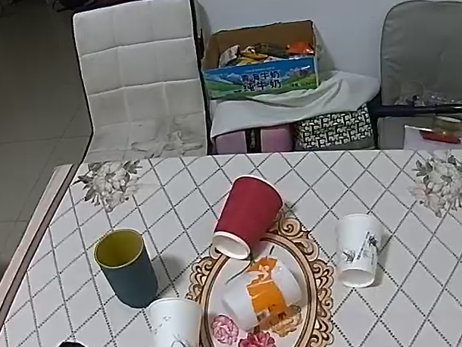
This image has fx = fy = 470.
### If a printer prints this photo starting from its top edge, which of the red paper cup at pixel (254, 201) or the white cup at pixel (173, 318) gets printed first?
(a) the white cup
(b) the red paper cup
(b)

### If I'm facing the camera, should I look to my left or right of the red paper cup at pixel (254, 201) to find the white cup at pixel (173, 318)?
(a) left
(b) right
(b)

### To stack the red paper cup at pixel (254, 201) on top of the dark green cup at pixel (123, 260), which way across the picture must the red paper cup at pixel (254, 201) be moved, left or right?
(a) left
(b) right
(a)

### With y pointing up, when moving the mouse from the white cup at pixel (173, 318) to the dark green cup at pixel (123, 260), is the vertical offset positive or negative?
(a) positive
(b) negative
(a)

